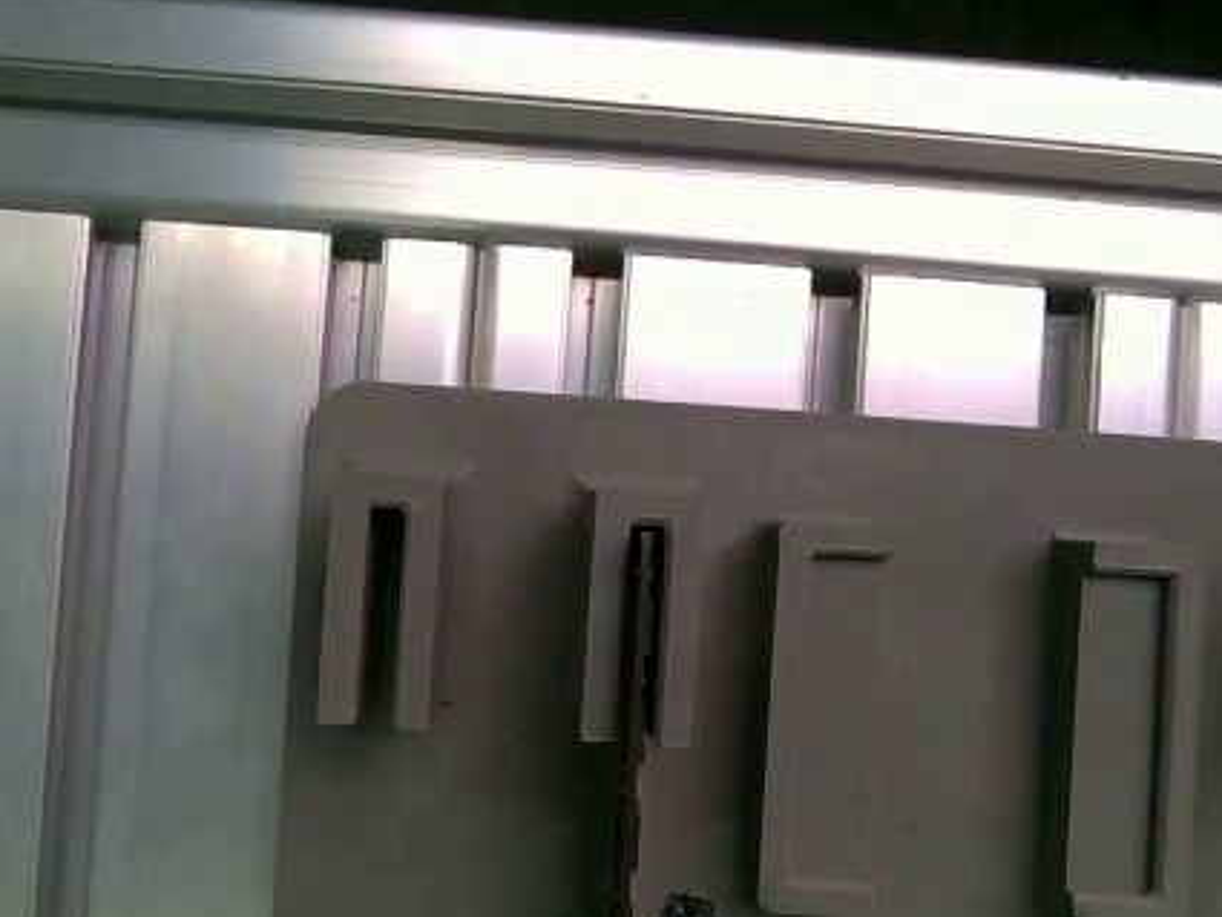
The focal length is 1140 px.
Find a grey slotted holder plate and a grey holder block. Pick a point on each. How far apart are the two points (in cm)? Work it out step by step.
Grey slotted holder plate: pixel (999, 794), depth ≈ 18.1 cm
Grey holder block: pixel (1128, 593), depth ≈ 17.3 cm
Gap in the image plane ≈ 3.7 cm
Depth gap = 18.1 − 17.3 = 0.8 cm
Straight-line distance = √(gap in the image plane² + depth gap²) = √(3.7² + 0.8²) = 3.8 cm
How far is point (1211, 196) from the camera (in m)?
0.191
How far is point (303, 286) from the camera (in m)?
0.185
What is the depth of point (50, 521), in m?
0.183
